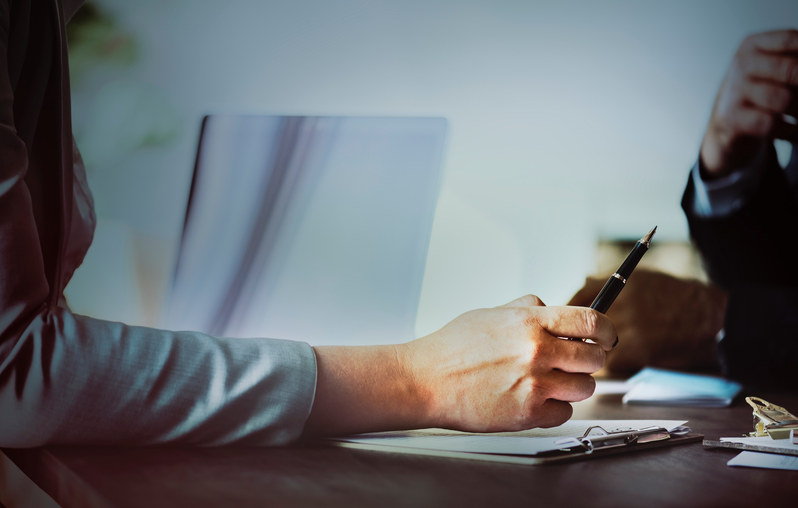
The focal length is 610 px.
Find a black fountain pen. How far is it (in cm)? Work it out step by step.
Location: (621, 277)
Endpoints: (582, 339), (655, 226)
Size in the image = √((655 - 582)² + (339 - 226)²) = 135 px
Actual size ≈ 8.9 cm
Distance = focal length × actual size / size in the image = 610 × 8.9 / 135 = 40.2 cm
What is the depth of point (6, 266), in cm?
30.9
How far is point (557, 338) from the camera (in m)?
0.371
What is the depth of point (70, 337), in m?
0.313
